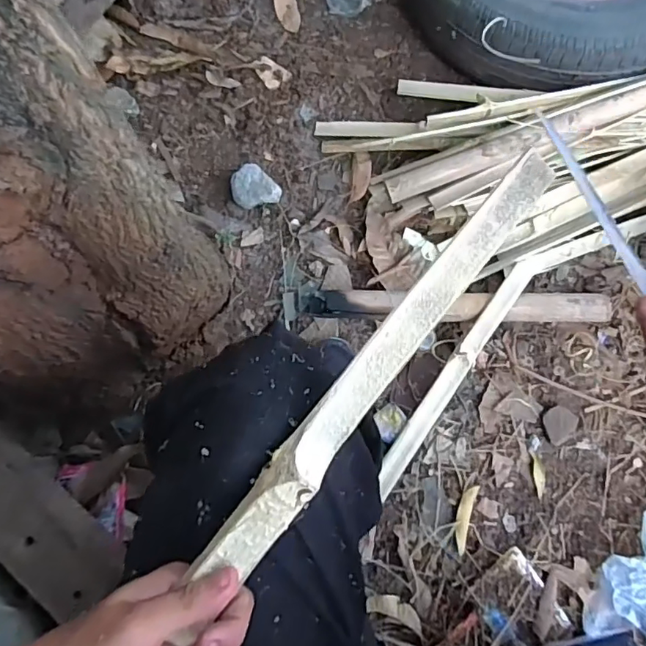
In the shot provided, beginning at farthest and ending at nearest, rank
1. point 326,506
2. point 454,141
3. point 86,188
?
point 454,141
point 86,188
point 326,506

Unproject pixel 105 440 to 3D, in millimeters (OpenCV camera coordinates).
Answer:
(-293, 153, 793)

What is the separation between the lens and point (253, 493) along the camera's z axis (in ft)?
1.05

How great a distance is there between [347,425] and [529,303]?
21.04 inches

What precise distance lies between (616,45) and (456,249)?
0.64 metres

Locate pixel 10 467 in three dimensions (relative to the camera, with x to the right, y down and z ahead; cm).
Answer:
(-32.6, 14.5, 62.6)

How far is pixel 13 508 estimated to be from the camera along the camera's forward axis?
621 mm

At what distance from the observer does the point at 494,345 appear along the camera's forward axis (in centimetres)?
79.9

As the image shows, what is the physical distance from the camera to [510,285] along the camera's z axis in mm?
755

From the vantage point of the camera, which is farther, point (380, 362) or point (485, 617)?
point (485, 617)

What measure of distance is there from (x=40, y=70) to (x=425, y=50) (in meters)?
0.74

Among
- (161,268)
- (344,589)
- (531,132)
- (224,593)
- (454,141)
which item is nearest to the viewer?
(224,593)

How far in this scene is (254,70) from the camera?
914 millimetres

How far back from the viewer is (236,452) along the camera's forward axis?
13.08 inches

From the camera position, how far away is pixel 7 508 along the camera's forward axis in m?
0.62

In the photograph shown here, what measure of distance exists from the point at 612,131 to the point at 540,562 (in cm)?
65.6

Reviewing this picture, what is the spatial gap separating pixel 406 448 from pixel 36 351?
1.579ft

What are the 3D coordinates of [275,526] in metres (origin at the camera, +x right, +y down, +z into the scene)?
(-0.024, 0.113, 0.325)

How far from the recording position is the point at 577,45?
2.299ft

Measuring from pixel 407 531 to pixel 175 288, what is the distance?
461mm

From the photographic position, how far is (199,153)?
35.78 inches

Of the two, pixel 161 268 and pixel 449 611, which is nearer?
pixel 161 268

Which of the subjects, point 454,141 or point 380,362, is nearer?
point 380,362
